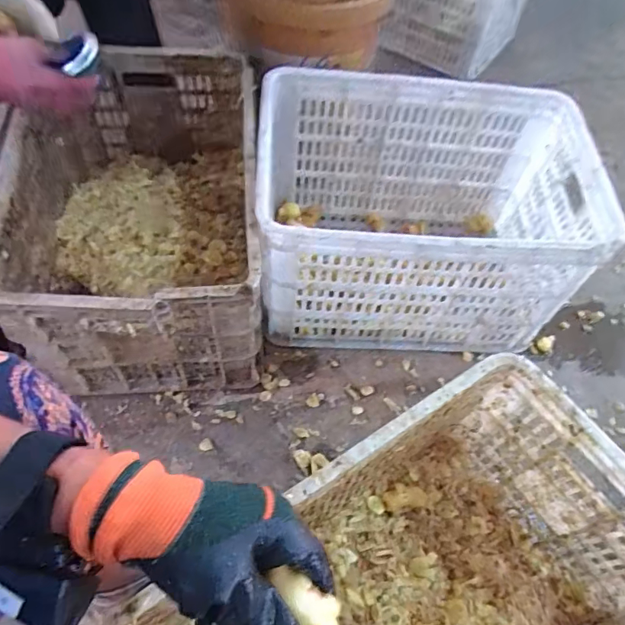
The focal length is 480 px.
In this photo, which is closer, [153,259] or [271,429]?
[271,429]

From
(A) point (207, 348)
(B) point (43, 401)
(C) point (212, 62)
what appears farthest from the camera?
(C) point (212, 62)

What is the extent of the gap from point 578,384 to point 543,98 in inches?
19.92

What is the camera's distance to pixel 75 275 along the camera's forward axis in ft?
2.66

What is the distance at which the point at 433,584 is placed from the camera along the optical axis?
1.928 ft

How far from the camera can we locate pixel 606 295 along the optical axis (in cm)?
99.5

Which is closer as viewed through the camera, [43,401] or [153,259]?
[43,401]

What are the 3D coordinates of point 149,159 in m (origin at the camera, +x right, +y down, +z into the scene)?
(-0.317, -0.285, 1.003)

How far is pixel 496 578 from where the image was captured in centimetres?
58.1

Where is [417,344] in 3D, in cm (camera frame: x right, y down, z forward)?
(19.2, 6.5, 87.7)

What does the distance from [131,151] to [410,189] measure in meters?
0.55

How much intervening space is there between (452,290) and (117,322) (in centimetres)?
48.5

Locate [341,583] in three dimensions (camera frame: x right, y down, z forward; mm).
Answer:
(38, 365, 589)

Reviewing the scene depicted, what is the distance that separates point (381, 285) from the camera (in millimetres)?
736

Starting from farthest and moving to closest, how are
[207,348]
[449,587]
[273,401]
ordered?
[273,401], [207,348], [449,587]

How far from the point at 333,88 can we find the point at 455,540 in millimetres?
741

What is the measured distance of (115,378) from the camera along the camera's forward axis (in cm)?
74.3

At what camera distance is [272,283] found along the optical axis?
74.5 cm

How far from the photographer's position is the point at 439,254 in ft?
2.22

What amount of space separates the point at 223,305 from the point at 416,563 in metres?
0.43

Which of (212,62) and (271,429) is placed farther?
(212,62)

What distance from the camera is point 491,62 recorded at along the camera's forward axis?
1.51 metres

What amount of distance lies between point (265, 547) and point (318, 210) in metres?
0.90
